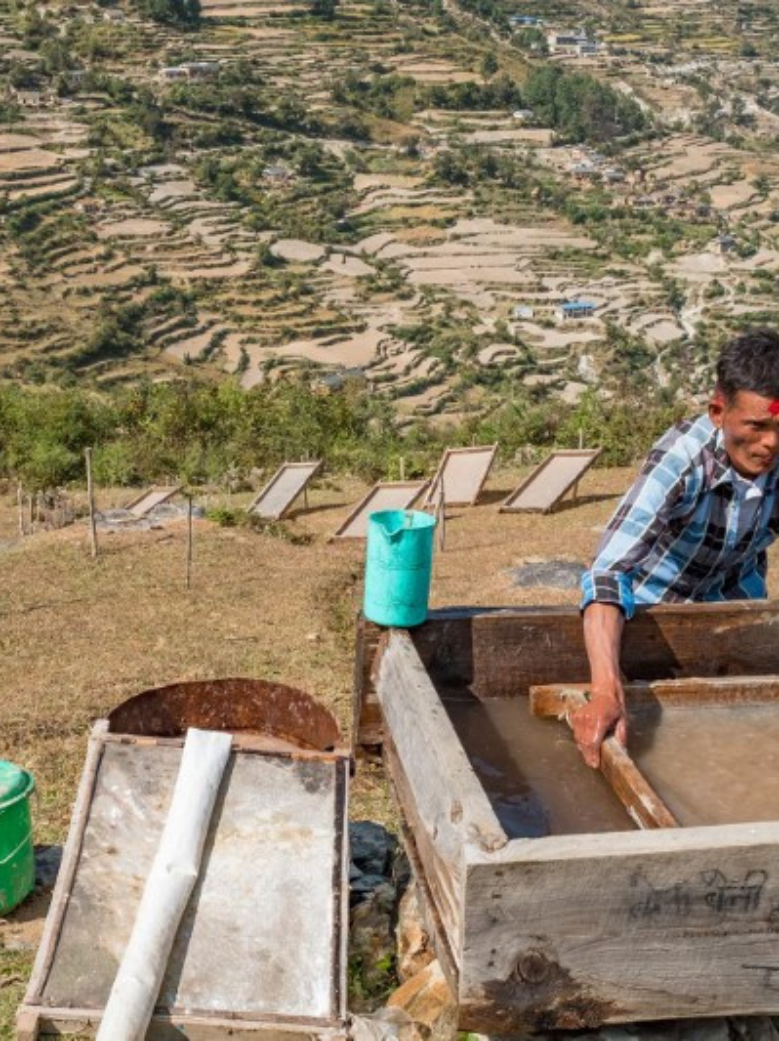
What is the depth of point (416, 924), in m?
3.084
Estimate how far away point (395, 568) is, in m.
2.916
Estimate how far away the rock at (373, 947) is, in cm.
324.2
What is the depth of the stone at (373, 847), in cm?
379.5
